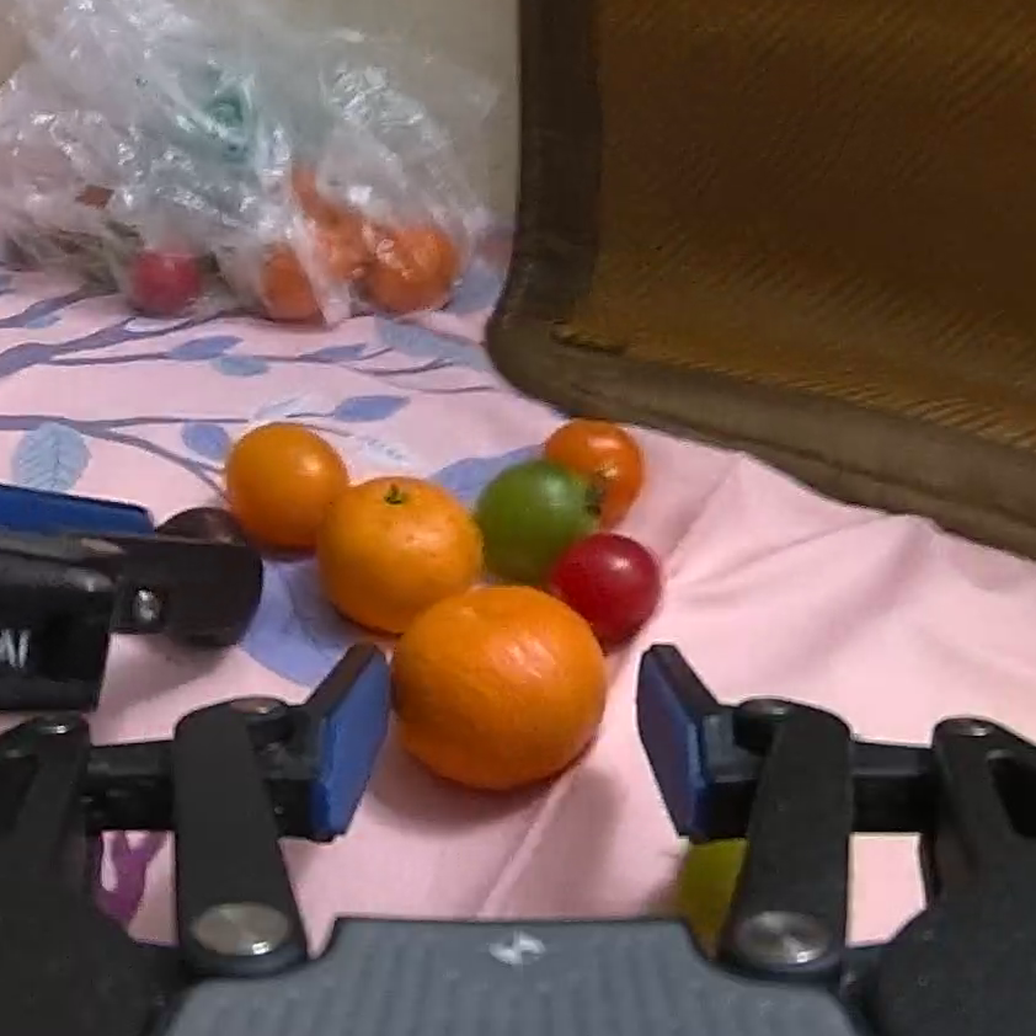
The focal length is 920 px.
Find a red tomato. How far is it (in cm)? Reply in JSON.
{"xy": [609, 580], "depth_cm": 20.1}
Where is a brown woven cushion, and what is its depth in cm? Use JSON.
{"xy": [1013, 57], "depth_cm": 25.1}
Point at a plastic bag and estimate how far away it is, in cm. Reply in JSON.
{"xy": [179, 145], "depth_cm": 33.7}
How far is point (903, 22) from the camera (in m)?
0.265
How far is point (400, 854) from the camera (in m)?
0.153
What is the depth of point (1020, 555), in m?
0.249
